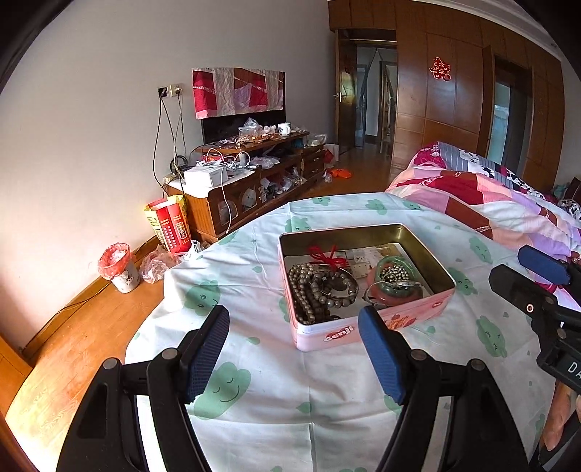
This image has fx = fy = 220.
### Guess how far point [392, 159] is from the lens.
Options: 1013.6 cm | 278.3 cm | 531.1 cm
278.3 cm

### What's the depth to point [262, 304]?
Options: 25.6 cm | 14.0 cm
25.6 cm

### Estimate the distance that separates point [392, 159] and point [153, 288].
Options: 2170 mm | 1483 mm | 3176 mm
3176 mm

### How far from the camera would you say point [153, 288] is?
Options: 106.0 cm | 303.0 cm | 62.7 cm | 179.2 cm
106.0 cm

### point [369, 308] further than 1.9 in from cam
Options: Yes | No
Yes

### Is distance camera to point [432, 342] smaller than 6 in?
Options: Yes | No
No

